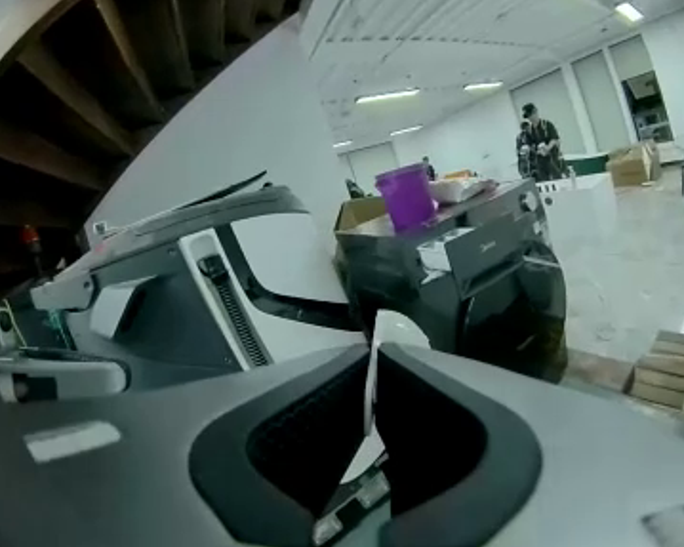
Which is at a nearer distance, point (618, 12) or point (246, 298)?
point (246, 298)

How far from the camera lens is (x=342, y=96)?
3.953 meters

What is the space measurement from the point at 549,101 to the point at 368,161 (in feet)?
12.360

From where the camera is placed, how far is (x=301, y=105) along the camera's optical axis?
1.920 m

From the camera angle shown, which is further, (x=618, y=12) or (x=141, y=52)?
(x=618, y=12)

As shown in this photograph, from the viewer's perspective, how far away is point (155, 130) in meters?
1.508

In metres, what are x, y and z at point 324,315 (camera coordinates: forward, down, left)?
(0.758, 0.108, 0.044)

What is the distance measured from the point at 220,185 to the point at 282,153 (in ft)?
1.621

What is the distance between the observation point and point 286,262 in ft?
2.314

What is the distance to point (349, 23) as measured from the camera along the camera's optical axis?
2.115 meters

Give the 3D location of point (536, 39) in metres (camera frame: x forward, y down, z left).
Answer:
(2.816, -3.463, -2.934)

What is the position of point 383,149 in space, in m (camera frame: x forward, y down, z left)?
(5.163, -2.384, -0.785)

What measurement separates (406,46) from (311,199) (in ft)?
8.241

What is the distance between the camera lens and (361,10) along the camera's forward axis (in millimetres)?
1919

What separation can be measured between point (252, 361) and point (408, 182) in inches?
23.53

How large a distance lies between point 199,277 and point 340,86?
412.4 centimetres

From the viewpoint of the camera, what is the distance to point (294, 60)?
181.3cm

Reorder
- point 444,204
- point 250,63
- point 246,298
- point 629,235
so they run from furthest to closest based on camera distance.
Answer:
point 629,235 > point 250,63 > point 444,204 > point 246,298

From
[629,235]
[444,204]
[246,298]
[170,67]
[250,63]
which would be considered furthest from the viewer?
[629,235]

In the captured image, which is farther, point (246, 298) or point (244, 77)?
point (244, 77)

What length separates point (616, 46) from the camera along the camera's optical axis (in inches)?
100.01

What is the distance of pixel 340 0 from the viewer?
58.08 inches

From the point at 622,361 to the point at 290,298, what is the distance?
1.313 m
